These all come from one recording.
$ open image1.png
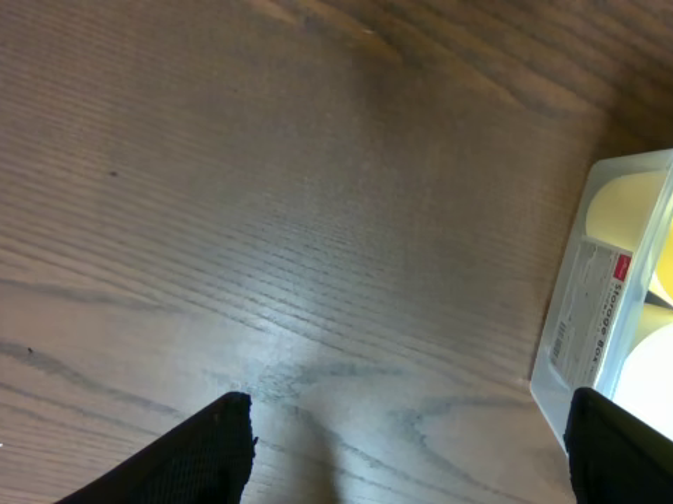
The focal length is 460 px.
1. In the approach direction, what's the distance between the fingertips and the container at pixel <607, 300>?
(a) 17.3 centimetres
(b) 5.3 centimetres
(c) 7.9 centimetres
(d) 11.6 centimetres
d
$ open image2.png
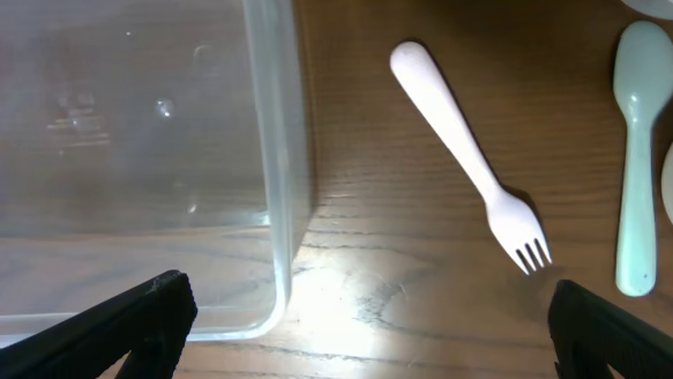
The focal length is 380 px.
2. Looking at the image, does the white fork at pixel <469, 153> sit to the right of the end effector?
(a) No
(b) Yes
b
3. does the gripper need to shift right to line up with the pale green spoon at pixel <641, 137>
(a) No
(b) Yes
b
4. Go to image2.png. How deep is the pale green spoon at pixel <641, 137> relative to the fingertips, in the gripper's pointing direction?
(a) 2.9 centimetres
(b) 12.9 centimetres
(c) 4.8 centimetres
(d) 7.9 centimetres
b
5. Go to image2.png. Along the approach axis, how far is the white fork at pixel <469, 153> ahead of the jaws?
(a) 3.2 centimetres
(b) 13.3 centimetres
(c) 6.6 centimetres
b
